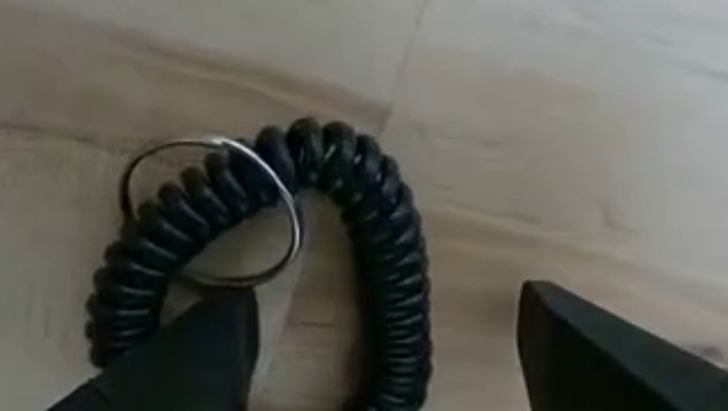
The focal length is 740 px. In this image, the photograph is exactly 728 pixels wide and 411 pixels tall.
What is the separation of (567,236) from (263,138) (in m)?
0.046

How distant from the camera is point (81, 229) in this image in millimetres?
98

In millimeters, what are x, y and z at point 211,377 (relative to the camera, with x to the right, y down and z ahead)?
(-17, 19, 80)

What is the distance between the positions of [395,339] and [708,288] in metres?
0.049

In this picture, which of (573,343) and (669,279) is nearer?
(573,343)

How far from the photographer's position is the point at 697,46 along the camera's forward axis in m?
0.103

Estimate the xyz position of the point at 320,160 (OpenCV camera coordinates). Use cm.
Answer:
(-0.6, -0.6, 9.6)

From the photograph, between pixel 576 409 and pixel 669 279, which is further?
pixel 669 279

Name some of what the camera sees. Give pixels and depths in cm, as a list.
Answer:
- black coiled spring keychain (391, 297): 10.2 cm

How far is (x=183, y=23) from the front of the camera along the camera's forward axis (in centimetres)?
9.2

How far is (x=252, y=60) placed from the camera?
9.4 cm

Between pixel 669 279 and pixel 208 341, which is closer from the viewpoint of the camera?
pixel 208 341

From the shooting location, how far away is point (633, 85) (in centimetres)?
10.3

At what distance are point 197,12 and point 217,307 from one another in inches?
1.47

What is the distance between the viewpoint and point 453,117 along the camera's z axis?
0.101m

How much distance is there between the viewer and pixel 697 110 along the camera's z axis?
4.15 inches

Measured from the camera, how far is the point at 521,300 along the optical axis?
0.364ft

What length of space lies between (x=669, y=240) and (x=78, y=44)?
0.284 feet
